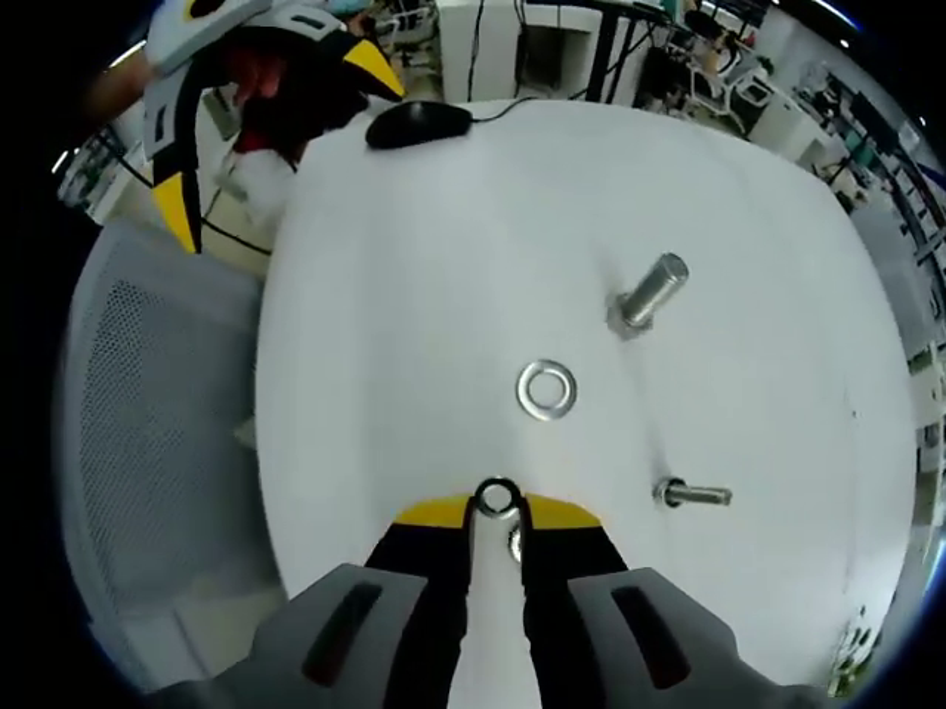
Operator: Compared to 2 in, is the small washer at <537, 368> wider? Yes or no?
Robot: no
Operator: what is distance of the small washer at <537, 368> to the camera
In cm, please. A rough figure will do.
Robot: Close to 18 cm.
